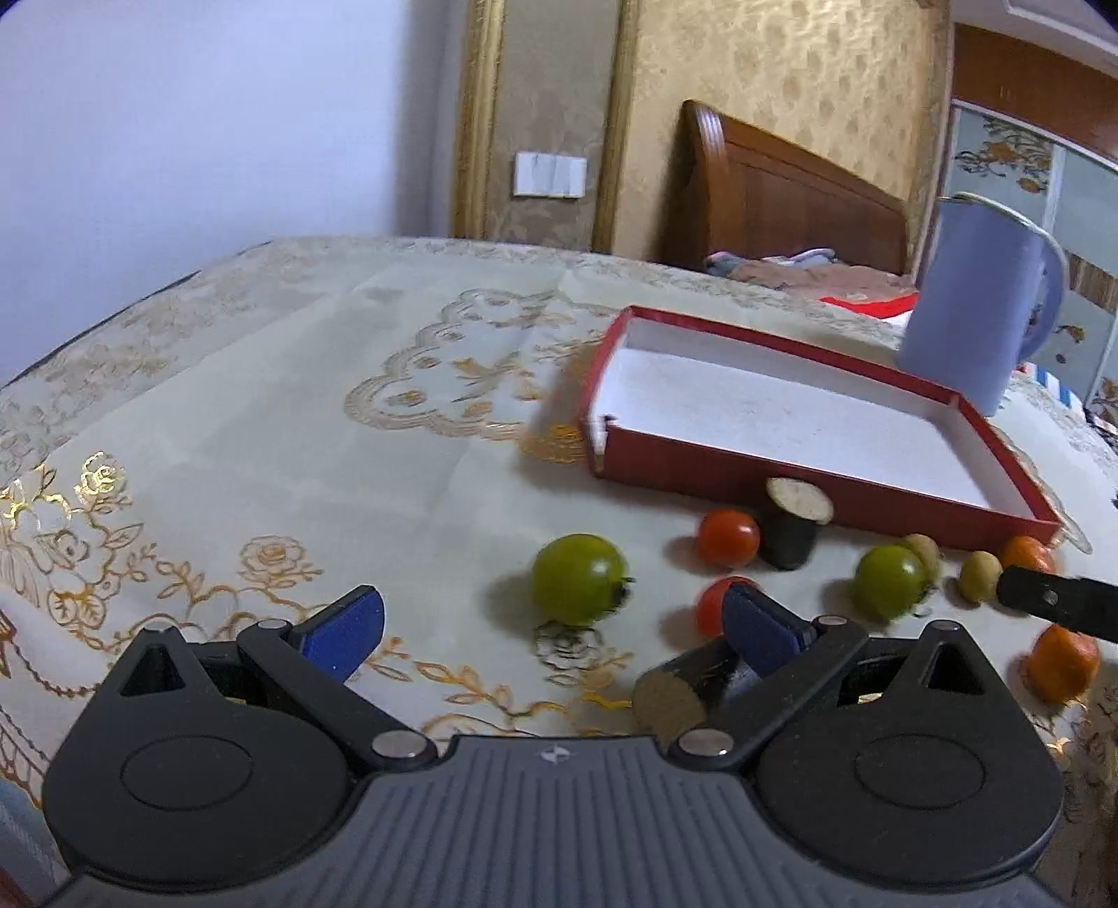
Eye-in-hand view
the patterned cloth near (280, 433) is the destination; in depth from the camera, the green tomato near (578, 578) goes farther
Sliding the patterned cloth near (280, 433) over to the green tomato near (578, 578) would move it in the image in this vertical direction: down.
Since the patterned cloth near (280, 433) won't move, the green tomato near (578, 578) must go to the left in the image to meet it.
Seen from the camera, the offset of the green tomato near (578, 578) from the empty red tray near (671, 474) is 5 cm to the left, 3 cm down and 7 cm back.
